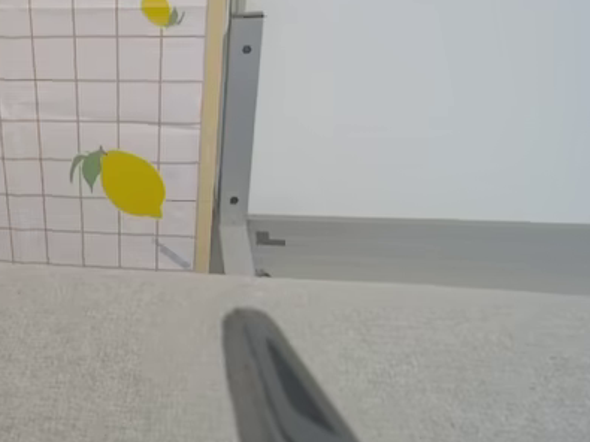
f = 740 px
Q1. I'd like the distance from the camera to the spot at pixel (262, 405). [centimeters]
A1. About 9.3 centimeters.

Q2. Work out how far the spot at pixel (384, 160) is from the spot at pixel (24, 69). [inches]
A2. About 19.4 inches.

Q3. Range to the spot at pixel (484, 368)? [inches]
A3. About 14.8 inches.

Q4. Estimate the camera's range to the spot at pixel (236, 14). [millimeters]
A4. About 905 millimeters.

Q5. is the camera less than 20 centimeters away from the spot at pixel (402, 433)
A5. Nope.

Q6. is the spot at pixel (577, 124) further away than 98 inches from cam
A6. Nope.

